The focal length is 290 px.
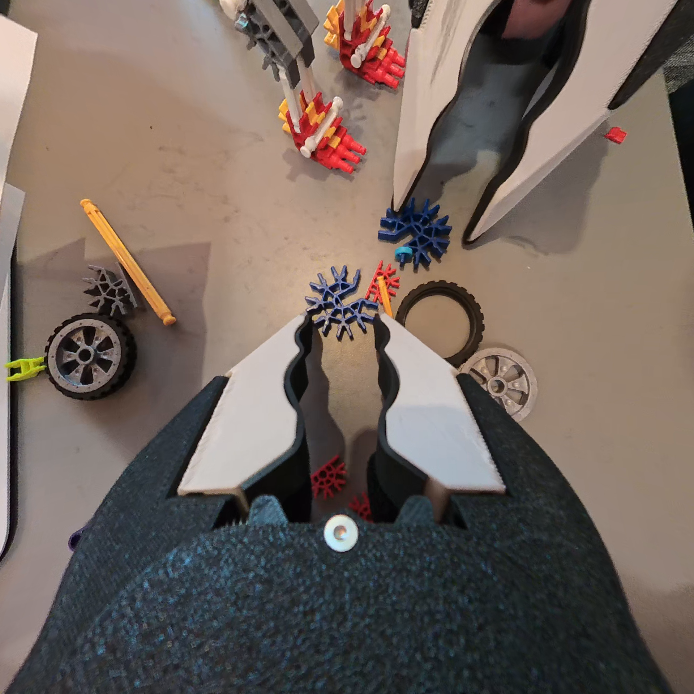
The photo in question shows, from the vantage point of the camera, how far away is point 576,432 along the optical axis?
145mm

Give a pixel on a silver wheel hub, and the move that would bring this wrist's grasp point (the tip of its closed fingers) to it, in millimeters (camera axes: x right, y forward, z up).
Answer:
(497, 383), offset (77, -3, -34)

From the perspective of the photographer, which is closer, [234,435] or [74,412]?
[234,435]

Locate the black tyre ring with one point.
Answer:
[439,325]

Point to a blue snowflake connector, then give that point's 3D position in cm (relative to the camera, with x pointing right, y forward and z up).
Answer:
[339, 302], at (-0.4, 15.3, 2.3)

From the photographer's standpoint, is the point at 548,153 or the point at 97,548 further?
the point at 548,153

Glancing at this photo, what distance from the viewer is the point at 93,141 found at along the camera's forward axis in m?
0.172

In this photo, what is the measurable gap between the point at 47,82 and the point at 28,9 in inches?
2.16

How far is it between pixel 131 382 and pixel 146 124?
151 mm

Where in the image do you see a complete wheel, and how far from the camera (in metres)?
(88, 355), 0.156 metres

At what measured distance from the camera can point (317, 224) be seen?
6.38 inches

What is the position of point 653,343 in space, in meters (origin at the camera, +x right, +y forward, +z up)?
(0.156, 0.148, 0.002)

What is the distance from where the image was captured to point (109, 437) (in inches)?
6.02

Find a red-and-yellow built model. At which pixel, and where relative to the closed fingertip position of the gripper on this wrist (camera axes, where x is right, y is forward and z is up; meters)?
[323,127], offset (-0.012, -0.002, 0.097)

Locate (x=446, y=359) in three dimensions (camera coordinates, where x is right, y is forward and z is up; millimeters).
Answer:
(50, 147, -6)

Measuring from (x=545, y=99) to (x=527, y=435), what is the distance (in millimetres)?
130

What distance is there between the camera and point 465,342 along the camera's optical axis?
15.2 centimetres

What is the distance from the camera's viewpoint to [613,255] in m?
0.153

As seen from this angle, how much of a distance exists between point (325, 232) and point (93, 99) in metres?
0.164

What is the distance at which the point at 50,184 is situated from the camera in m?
0.170

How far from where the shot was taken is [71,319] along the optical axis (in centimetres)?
15.3

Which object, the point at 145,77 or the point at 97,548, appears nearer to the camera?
the point at 97,548

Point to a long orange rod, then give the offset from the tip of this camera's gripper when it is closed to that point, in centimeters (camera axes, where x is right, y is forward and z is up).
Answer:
(125, 261), offset (-11.9, 0.5, 3.1)
